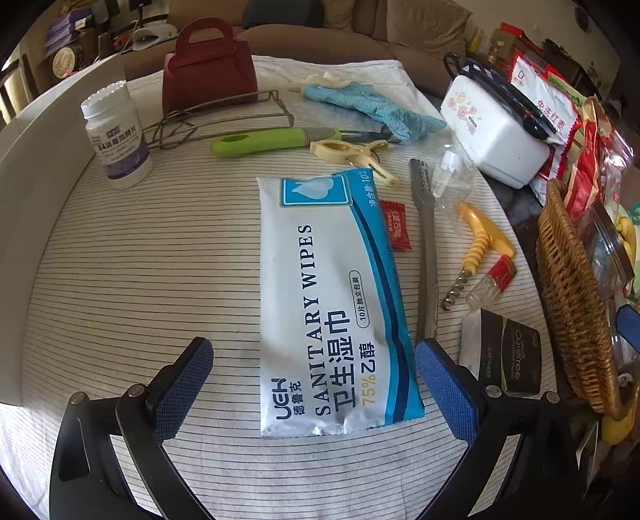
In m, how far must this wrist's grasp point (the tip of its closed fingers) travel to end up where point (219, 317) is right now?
0.05

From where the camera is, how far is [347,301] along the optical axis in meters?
0.12

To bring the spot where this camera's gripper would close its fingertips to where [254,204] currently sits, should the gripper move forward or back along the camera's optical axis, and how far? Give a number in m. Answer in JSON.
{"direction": "forward", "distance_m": 0.044}

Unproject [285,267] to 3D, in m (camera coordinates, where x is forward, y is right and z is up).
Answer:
(0.126, -0.015, -0.001)

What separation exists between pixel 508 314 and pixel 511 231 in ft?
0.36

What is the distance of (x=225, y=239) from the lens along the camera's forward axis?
0.514 feet

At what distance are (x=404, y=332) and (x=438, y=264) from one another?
0.263ft

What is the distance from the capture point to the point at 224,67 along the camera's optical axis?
19.9 centimetres

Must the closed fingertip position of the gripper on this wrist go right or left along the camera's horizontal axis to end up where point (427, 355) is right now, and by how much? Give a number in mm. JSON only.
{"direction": "right", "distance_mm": 50}

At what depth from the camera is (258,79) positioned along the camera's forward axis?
0.997 feet

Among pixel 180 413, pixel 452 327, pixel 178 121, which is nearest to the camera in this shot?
pixel 180 413

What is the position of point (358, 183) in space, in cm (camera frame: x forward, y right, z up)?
(15.6, 2.9, 5.5)

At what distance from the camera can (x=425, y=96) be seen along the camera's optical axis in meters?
0.38

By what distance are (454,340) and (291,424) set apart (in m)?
0.12

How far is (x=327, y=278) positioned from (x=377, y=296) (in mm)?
27

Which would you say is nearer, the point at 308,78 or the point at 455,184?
the point at 455,184

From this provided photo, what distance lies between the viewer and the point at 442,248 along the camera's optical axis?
0.18 metres

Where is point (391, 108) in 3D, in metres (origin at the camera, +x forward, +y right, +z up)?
(0.215, 0.081, 0.167)

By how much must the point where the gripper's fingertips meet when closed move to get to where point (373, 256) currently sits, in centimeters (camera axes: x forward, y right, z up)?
(0.1, 3.2, 4.0)

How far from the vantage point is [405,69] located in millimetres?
691

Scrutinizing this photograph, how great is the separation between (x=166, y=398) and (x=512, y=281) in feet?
0.86

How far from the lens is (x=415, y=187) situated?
206mm

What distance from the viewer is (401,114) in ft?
0.71

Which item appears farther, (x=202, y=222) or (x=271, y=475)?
(x=202, y=222)

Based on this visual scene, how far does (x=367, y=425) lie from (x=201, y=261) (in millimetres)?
136

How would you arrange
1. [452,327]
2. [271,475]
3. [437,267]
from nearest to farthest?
[271,475] < [452,327] < [437,267]
